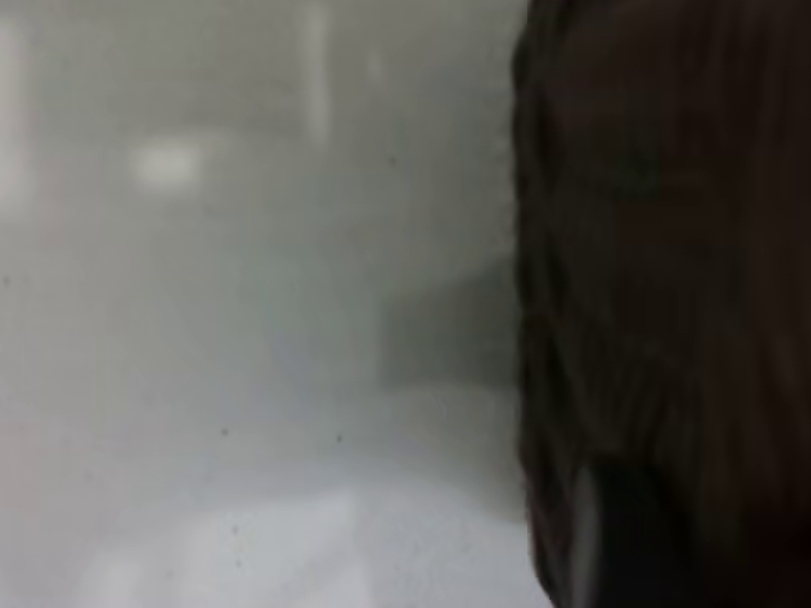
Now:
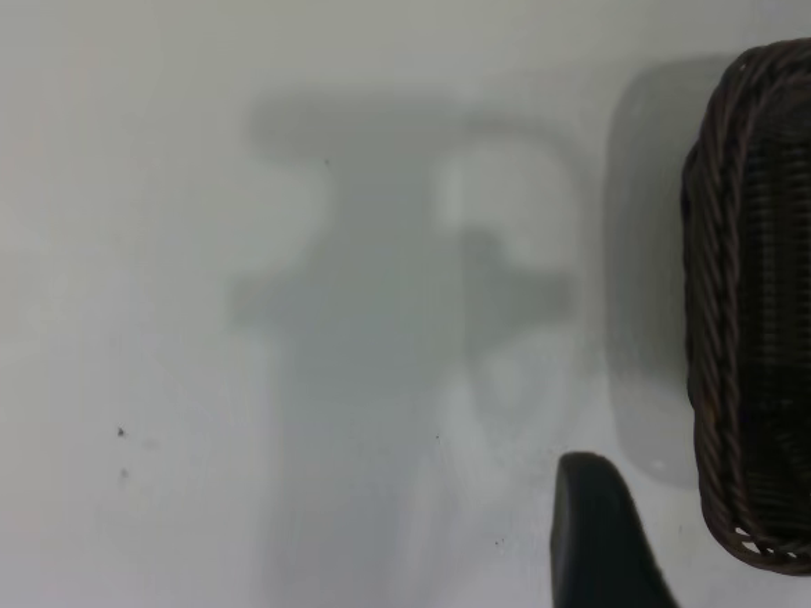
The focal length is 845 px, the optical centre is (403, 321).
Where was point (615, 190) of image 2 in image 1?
[382, 73]
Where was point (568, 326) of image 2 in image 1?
[287, 389]
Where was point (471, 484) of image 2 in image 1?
out of view
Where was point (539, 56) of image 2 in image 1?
out of view
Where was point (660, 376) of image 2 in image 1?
[475, 464]
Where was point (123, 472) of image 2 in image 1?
out of view
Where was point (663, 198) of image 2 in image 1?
[486, 94]
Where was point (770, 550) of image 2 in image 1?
out of view
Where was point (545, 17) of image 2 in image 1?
out of view
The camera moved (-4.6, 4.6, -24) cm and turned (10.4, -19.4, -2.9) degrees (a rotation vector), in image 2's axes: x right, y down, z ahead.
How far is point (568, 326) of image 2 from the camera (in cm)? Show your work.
Same point in image 1: (287, 389)
Lens distortion: small
Without the rotation = (287, 389) rotated by (-10.4, 19.4, 2.9) degrees = (570, 552)
Shift in y = 552 − 326 = 226 px
Pixels from centre = 552 − 321 = 231 px
Depth = (focal length × move down − pixels from centre × move ahead) / shift = (845 × 4.6 − 231 × (-24)) / 226 = (3887 − (-5544)) / 226 = 9431 / 226 = 41.7 cm
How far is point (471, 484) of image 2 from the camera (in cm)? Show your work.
Same point in image 1: out of view, so can't triangulate
Estimated depth ≈ 42.3 cm
